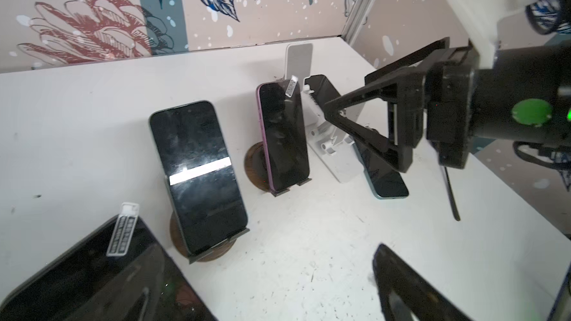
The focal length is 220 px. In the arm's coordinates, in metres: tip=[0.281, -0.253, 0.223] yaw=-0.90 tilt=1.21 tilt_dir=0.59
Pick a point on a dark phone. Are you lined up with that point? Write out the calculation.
Dark phone: pixel (206, 198)
Going straight down, the gripper lands at: (227, 309)
Gap right in the image ≈ -0.038 m
Gap up in the image ≈ 0.082 m
Image right, in the arm's axes = (cos(yaw), sin(yaw)) = (cos(-0.90), sin(-0.90)) = (0.622, -0.783)
Image up, in the arm's axes = (-sin(yaw), cos(yaw)) = (0.783, 0.622)
Move = gap right × image right + gap up × image up = -0.038 × (0.622, -0.783) + 0.082 × (0.783, 0.622) = (0.041, 0.081) m
Target = tip + move = (0.281, -0.253) + (0.041, 0.081) = (0.322, -0.172) m
Length of the move = √(0.041² + 0.081²) = 0.091 m
Lined up (within 0.02 m)? 0.091 ≥ 0.02, so no
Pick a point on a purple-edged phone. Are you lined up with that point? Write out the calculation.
Purple-edged phone: pixel (281, 118)
Going straight down, the gripper lands at: (227, 309)
Gap right in the image ≈ 0.046 m
Gap up in the image ≈ 0.192 m
Image right, in the arm's axes = (cos(yaw), sin(yaw)) = (cos(-0.90), sin(-0.90)) = (0.622, -0.783)
Image up, in the arm's axes = (-sin(yaw), cos(yaw)) = (0.783, 0.622)
Move = gap right × image right + gap up × image up = 0.046 × (0.622, -0.783) + 0.192 × (0.783, 0.622) = (0.179, 0.083) m
Target = tip + move = (0.281, -0.253) + (0.179, 0.083) = (0.460, -0.170) m
Length of the move = √(0.179² + 0.083²) = 0.197 m
Lined up (within 0.02 m)? 0.197 ≥ 0.02, so no
